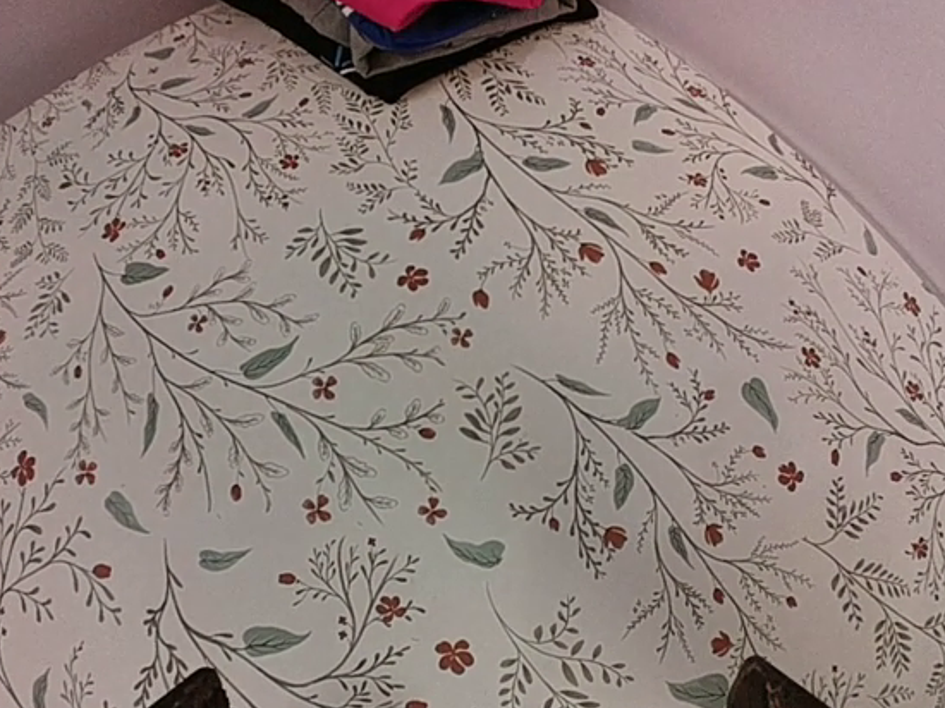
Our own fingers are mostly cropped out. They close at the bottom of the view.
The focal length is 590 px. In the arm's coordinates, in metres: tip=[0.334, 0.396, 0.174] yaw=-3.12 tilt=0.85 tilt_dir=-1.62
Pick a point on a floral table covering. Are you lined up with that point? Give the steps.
Floral table covering: at (487, 427)
Where the gripper would land, going straight down: (452, 666)
Error right in the image ≈ 0.017 m
Error up in the image ≈ 0.115 m
Image right, in the arm's axes = (cos(yaw), sin(yaw)) = (cos(-3.12), sin(-3.12)) = (-1.000, -0.022)
Image up, in the arm's axes = (-sin(yaw), cos(yaw)) = (0.022, -1.000)
Move = error right × image right + error up × image up = 0.017 × (-1.000, -0.022) + 0.115 × (0.022, -1.000) = (-0.014, -0.115) m
Target = tip + move = (0.334, 0.396) + (-0.014, -0.115) = (0.320, 0.281) m
Length of the move = √((-0.014)² + (-0.115)²) = 0.116 m
Lined up (within 0.02 m)? 0.116 ≥ 0.02, so no
